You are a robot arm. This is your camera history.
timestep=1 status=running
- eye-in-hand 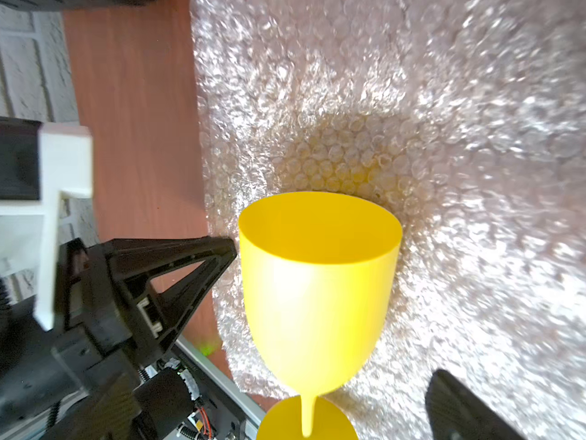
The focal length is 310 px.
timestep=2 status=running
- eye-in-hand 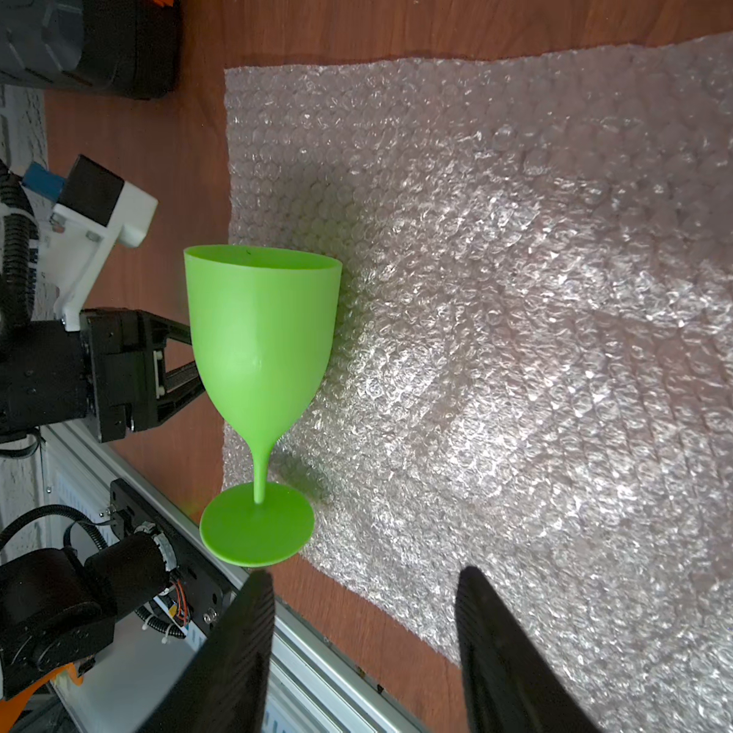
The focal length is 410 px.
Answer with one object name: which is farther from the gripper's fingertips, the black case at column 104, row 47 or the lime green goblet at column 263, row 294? the black case
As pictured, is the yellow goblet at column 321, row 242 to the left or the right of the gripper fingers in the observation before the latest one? right
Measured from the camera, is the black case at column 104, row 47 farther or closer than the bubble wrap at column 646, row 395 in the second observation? farther
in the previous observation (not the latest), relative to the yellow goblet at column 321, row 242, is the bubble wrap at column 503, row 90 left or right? right
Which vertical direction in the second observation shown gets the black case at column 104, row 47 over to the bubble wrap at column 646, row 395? down
